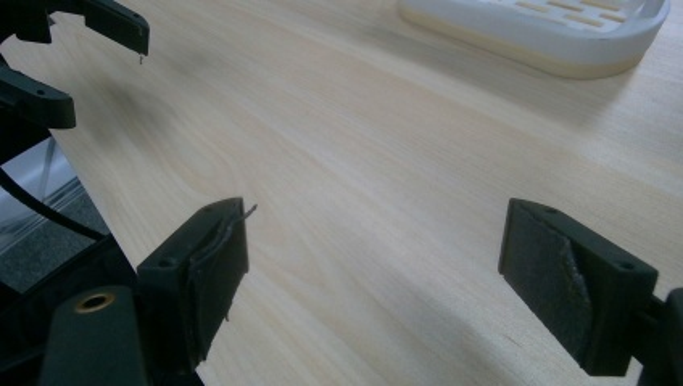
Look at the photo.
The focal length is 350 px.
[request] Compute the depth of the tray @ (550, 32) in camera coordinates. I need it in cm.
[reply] 18.7 cm
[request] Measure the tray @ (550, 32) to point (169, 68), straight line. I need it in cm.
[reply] 27.0 cm
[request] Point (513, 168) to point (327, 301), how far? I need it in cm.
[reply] 10.7 cm
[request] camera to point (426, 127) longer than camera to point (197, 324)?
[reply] yes
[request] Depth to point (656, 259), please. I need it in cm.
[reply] 13.1 cm
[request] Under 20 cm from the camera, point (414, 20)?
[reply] no
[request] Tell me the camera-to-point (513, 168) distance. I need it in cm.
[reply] 16.6 cm
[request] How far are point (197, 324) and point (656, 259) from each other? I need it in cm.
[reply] 16.0 cm
